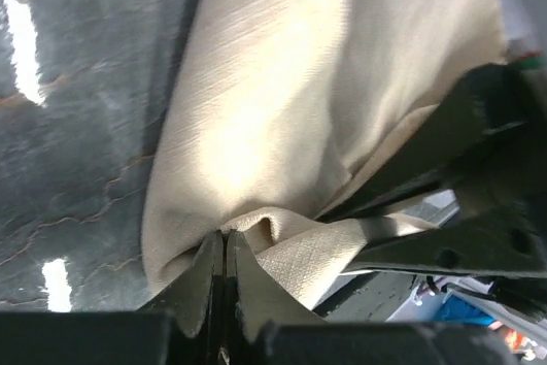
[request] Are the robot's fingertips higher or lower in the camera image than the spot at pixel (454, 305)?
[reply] higher
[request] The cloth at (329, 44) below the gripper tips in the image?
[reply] no
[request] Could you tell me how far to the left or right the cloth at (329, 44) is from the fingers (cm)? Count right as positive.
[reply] +3.8
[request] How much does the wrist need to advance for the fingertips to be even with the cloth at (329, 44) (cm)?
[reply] 5.3
